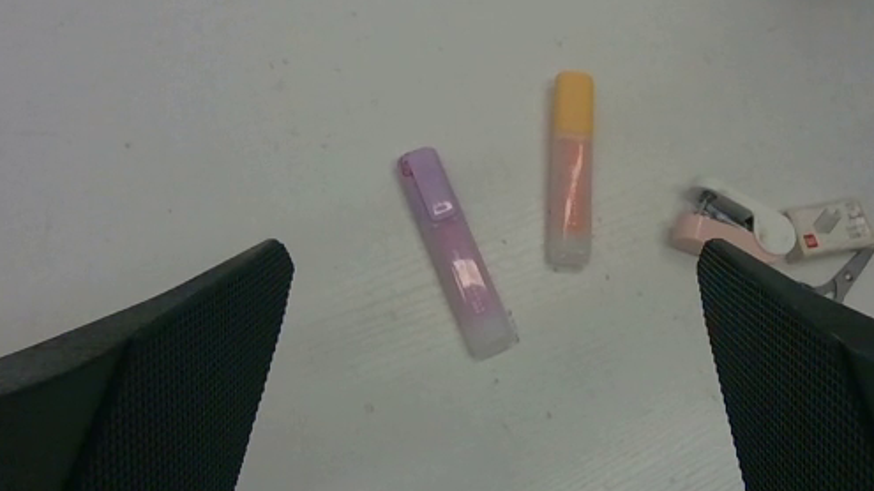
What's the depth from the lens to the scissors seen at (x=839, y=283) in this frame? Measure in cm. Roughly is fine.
42 cm.
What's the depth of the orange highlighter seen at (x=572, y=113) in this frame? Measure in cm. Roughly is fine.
41 cm.
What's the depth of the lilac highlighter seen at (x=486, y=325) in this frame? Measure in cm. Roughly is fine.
36 cm.
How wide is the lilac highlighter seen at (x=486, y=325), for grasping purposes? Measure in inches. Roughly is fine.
1 in.
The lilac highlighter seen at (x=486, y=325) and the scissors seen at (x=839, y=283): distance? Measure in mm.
219 mm.
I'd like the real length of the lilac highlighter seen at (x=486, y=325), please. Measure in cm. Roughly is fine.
12 cm.
